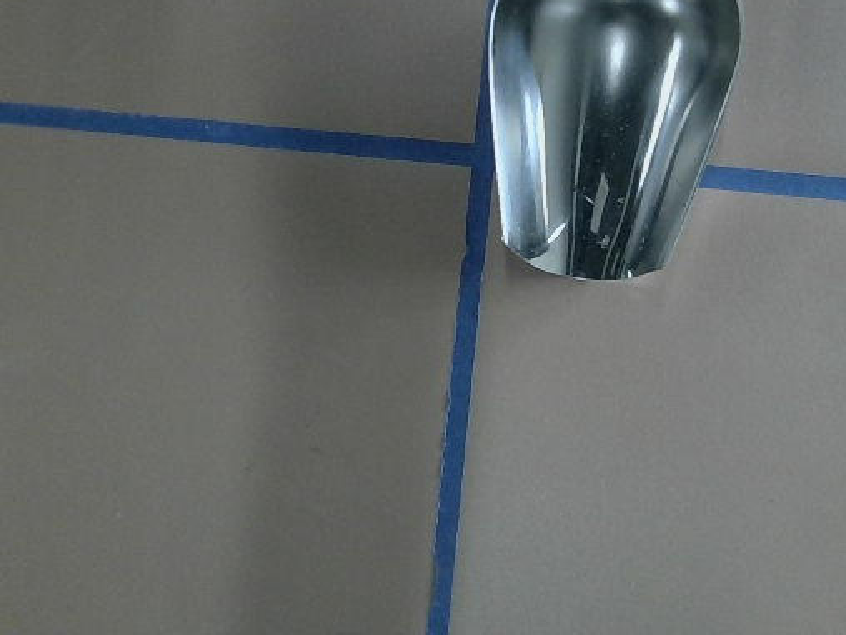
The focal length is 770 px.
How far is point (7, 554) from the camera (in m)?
0.36
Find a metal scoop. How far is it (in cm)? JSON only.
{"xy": [617, 14], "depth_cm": 29.9}
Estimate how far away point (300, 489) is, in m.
0.35
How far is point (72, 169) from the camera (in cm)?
35.4
